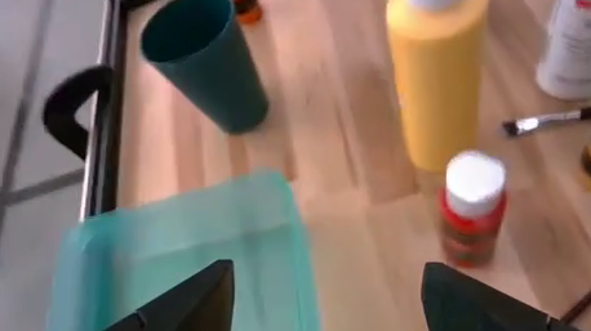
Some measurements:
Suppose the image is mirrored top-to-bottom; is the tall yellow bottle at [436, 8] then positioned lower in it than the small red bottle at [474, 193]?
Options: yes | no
yes
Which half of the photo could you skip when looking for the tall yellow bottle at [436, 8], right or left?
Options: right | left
left
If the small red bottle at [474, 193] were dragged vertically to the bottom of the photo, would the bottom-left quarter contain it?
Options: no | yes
no
